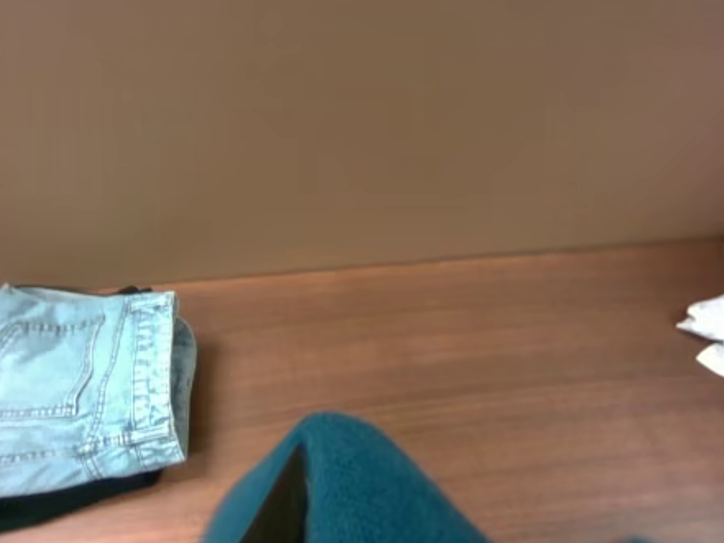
Along the camera's viewing axis, pixel (x=641, y=304) is 30 in out.
Measured in 3D, the distance from pixel (x=603, y=350) to pixel (x=641, y=304) is 5 in.
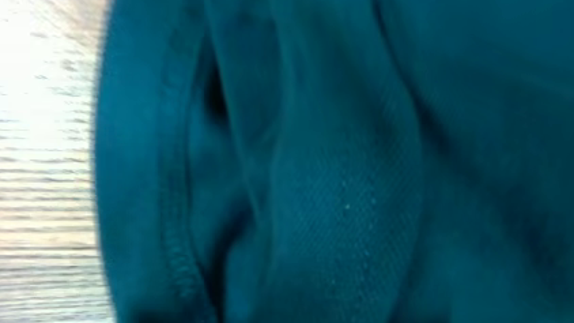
Along the camera's viewing axis, pixel (x=283, y=271) is 5 in out.
Measured in 3D, the distance from pixel (x=338, y=101) to pixel (x=408, y=81) is 1 in.
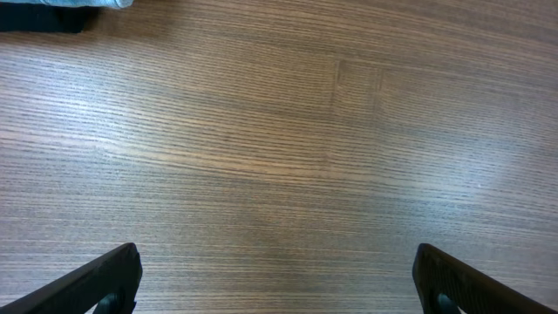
Along the camera's viewing axis, pixel (x=434, y=288) is 3 in out.
Measured in 3D, the distance from pixel (x=164, y=98) to pixel (x=271, y=286) is 6 in.
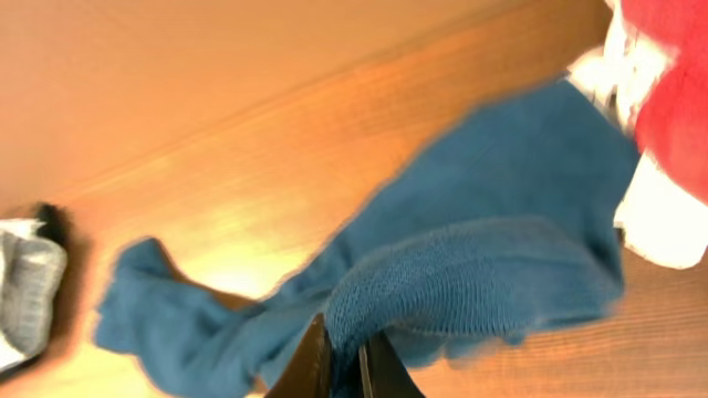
Along the camera's viewing axis, pixel (x=611, y=73) is 14 in out.
Measured in 3D, the distance from pixel (x=207, y=176) to pixel (x=279, y=111) is 6 in.
